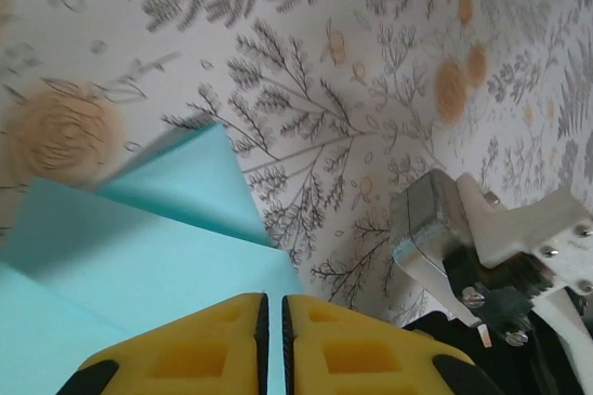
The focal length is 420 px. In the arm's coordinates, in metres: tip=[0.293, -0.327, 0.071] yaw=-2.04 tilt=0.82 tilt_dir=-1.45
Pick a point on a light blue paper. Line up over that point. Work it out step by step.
Light blue paper: at (2, 341)
Spot straight below the gripper: (161, 263)
Gap right in the image ~ -0.043 m
Gap up in the image ~ -0.012 m
Image right, in the arm's axes = (cos(yaw), sin(yaw)) = (cos(-2.04), sin(-2.04)) = (-0.452, -0.892)
Image up, in the arm's axes = (-sin(yaw), cos(yaw)) = (0.892, -0.452)
Move = gap right * image right + gap up * image up = -0.043 * (-0.452, -0.892) + (-0.012) * (0.892, -0.452) = (0.009, 0.044) m
Goal = tip + move = (0.293, -0.327) + (0.009, 0.044) = (0.302, -0.283) m
Length of the move = sqrt(0.009**2 + 0.044**2) = 0.045 m
Lined up already (within 0.02 m)? 0.045 >= 0.02, so no
